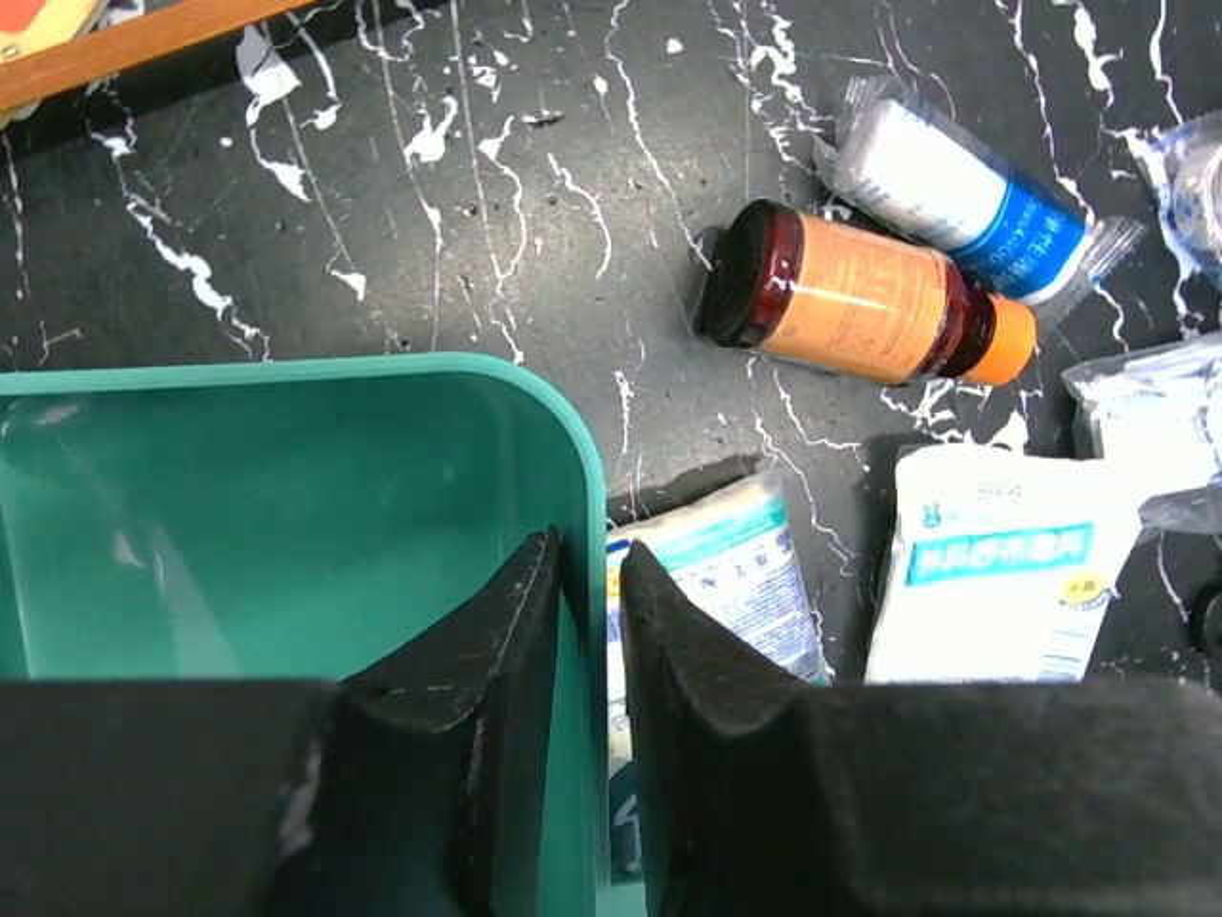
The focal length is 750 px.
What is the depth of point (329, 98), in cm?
21.4
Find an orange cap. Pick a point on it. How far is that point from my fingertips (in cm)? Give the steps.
Where the fingertips would meet: at (588, 559), depth ≈ 14.9 cm
Orange cap: at (1012, 344), depth ≈ 23.2 cm
Forward = object depth - fingertip depth = 23.2 - 14.9 = 8.3 cm
Right of the fingertips ≈ 13.2 cm
Down from the fingertips ≈ -5.6 cm
Total distance = √(forward² + right² + down²) = √(8.3² + 13.2² + (-5.6)²) = 16.6 cm
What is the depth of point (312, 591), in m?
0.202
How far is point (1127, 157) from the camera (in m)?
0.271
